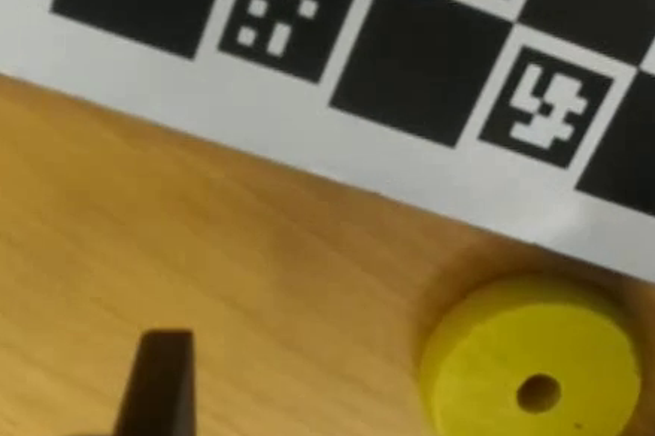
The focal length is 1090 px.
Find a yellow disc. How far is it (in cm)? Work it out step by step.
Pixel: (519, 356)
Endpoints: (427, 418), (633, 335)
Apparent span = sqrt((633 - 427)^2 + (418 - 335)^2) = 222 px
Physical span ≈ 3.6 cm
Depth = focal length * physical span / apparent span = 1090 * 3.6 / 222 = 17.7 cm
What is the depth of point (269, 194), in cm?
17.5
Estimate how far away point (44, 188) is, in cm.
17.3
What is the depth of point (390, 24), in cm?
14.8
